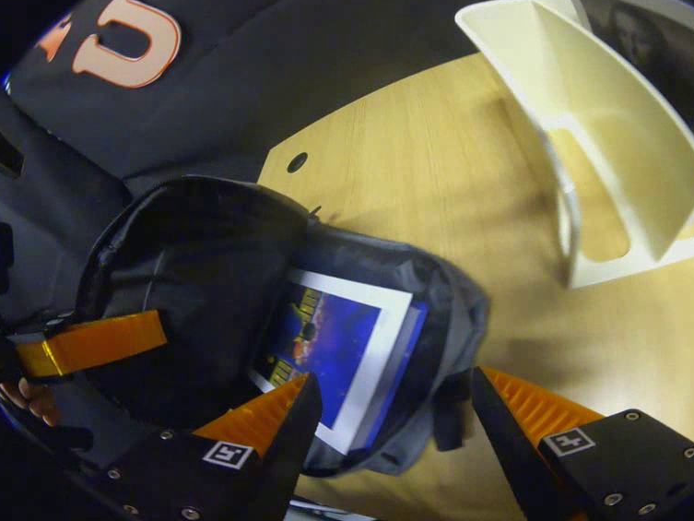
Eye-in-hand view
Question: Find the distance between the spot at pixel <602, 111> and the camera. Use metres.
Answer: 0.19

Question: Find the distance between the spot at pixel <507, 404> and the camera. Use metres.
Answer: 0.09

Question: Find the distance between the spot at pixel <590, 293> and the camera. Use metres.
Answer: 0.18

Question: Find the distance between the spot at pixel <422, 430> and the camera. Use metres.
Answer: 0.21

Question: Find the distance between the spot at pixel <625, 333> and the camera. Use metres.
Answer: 0.14

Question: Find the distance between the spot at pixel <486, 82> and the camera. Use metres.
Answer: 0.32

